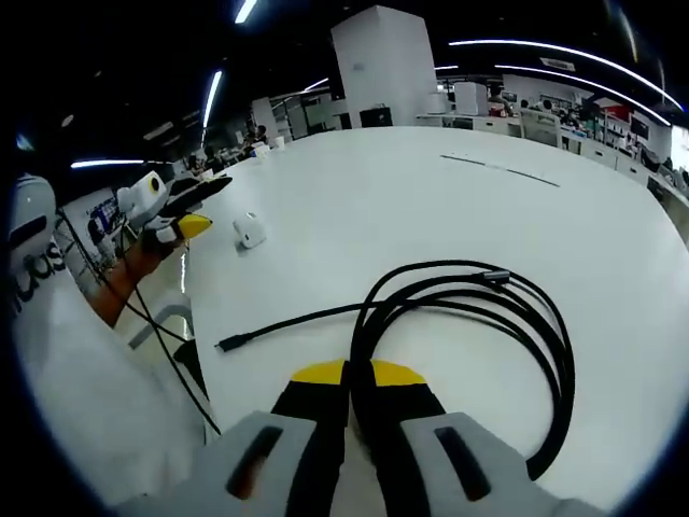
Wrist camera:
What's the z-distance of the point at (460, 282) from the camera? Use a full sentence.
The distance between the lens and the point at (460, 282) is 17.6 cm.

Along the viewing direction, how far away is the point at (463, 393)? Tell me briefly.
The point at (463, 393) sits 10.8 cm from the camera.

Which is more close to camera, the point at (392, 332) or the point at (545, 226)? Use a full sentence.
Of the point at (392, 332) and the point at (545, 226), the camera is closer to the point at (392, 332).

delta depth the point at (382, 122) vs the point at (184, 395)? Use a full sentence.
The offset in depth of the point at (382, 122) relative to the point at (184, 395) is 236.5 cm.

